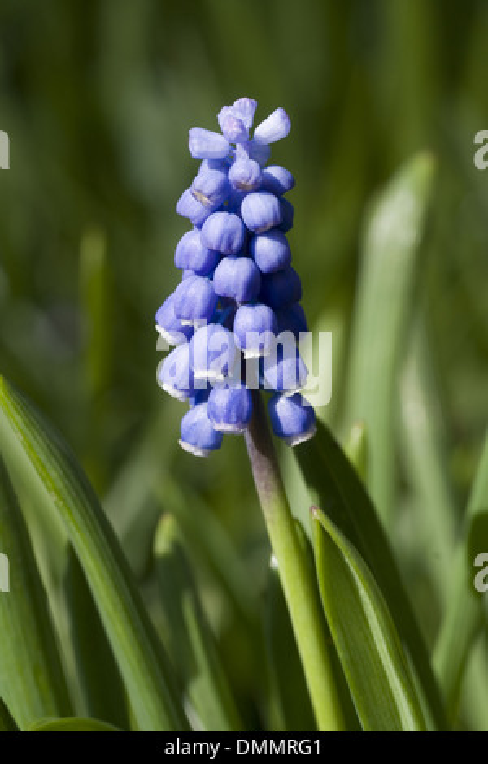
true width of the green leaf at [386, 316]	6 mm
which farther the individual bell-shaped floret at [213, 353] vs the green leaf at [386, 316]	the green leaf
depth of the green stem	132 mm
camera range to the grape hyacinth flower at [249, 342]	122 mm
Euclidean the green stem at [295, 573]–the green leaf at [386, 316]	52 mm
